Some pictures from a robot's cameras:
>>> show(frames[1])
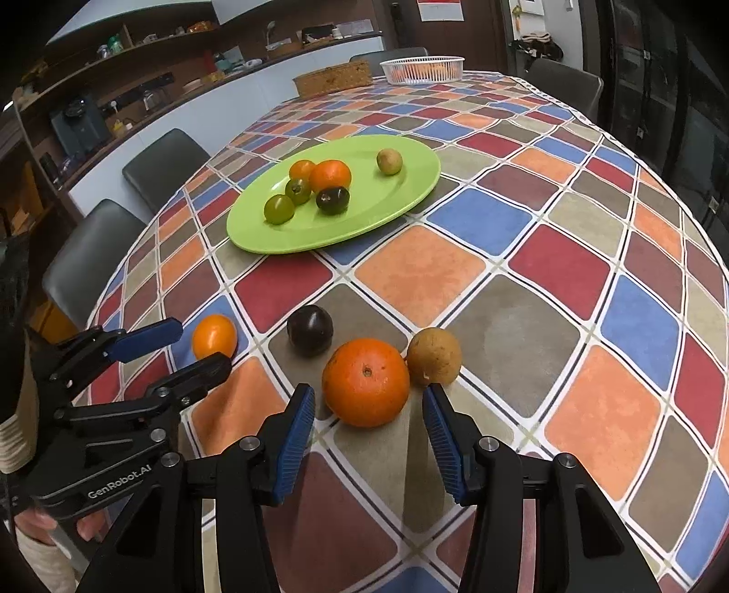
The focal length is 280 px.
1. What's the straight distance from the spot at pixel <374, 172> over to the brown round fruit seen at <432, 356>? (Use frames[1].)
216 millimetres
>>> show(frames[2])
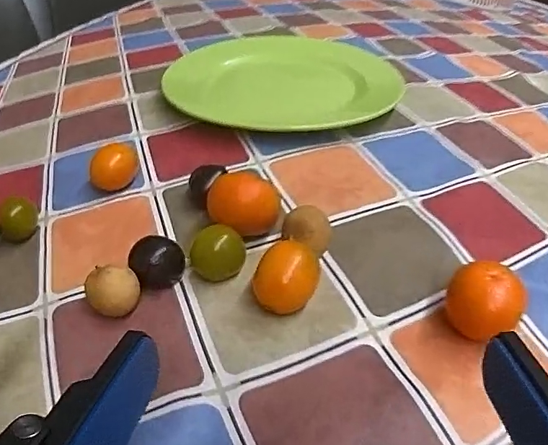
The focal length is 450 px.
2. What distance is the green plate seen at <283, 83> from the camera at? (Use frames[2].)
399 millimetres
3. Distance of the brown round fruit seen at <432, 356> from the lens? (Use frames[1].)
119 millimetres
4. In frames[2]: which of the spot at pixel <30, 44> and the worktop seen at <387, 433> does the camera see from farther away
the spot at pixel <30, 44>
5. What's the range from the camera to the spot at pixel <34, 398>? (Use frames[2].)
167 millimetres
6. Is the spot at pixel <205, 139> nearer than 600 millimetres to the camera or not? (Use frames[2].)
yes
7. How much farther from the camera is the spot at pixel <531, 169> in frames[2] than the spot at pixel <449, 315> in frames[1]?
150 millimetres
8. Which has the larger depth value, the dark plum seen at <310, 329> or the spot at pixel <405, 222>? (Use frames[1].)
the spot at pixel <405, 222>
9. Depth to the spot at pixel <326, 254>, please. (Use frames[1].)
207 millimetres
